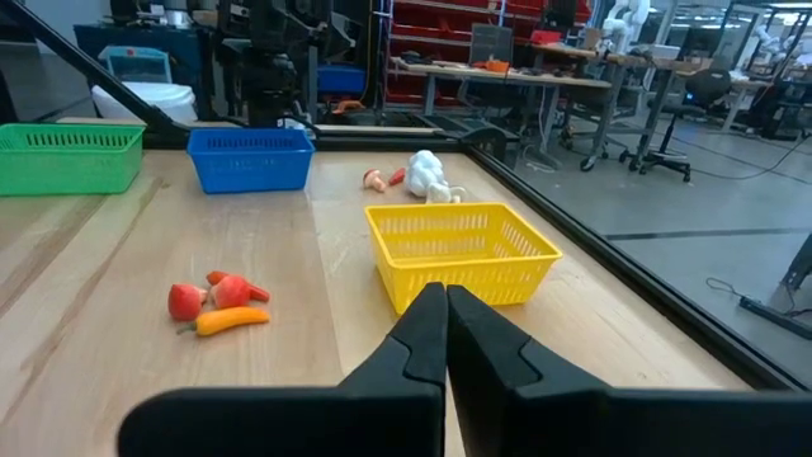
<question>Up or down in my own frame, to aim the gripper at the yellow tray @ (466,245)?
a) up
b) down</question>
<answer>b</answer>
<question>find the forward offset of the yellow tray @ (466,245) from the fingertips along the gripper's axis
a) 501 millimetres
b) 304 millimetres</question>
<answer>b</answer>
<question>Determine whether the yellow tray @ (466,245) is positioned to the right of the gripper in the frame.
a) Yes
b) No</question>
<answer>a</answer>
